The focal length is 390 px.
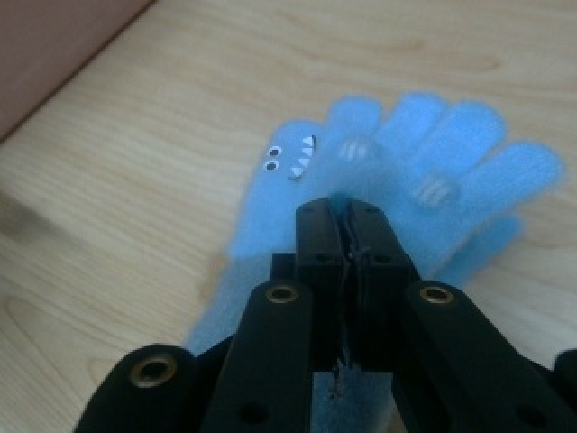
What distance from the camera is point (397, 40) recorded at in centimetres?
22.5

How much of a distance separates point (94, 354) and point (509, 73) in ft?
0.785

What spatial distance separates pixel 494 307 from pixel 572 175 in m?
0.072

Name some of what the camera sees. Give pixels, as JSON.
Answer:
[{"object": "blue glove", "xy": [439, 163]}]

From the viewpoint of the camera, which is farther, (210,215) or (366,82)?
(366,82)

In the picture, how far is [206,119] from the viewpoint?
221mm

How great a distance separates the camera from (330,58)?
0.227 metres

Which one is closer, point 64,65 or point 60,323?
point 60,323

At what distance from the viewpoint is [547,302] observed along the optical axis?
144mm

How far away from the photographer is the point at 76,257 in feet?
0.629

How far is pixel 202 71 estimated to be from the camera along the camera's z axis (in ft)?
0.791

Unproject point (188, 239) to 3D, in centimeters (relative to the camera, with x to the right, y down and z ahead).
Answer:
(-4.7, 1.1, 18.6)

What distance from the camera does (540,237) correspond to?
0.514ft

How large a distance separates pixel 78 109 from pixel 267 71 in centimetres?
12.0

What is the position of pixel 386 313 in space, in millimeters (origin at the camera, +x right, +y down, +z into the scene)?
(20, 19, 78)

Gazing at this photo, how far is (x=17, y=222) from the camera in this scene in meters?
0.209

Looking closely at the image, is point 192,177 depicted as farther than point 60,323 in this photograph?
Yes

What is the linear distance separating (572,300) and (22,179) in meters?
0.274
